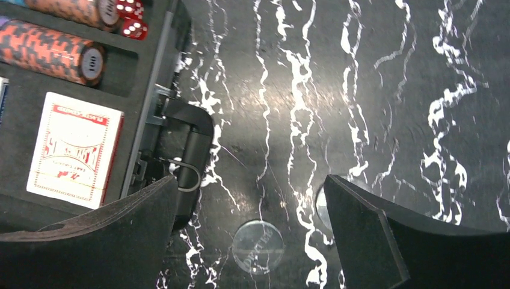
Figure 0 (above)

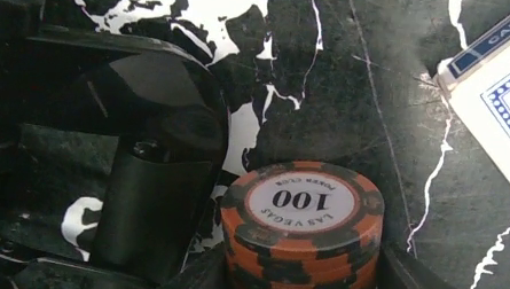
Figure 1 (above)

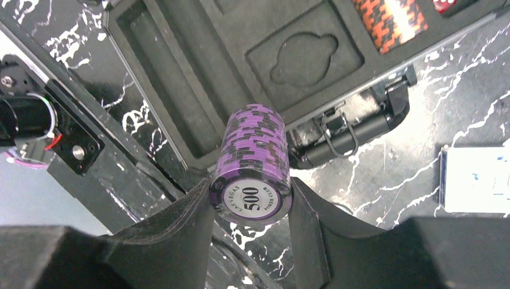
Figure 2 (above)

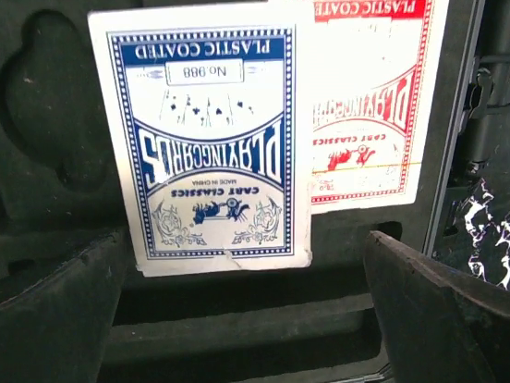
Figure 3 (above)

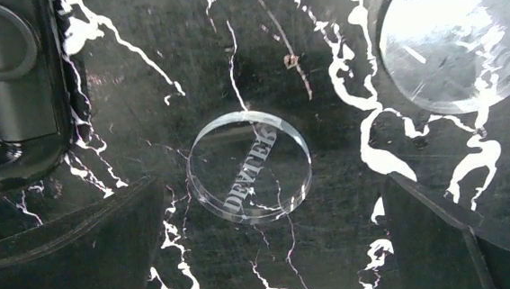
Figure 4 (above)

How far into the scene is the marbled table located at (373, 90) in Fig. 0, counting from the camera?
I'd say 281 mm.
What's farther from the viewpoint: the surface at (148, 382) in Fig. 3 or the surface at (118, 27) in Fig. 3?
The surface at (148, 382) in Fig. 3 is farther.
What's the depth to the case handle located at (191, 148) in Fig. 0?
About 263 mm from the camera.
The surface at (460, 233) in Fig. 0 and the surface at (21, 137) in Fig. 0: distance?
I get 310 mm.
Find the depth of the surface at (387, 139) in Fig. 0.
About 284 mm from the camera.
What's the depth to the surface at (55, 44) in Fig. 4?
The camera is 154 mm from the surface at (55, 44) in Fig. 4.
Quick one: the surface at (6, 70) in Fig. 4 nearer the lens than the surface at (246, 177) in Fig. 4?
yep
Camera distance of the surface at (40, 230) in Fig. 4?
Depth: 95 mm.
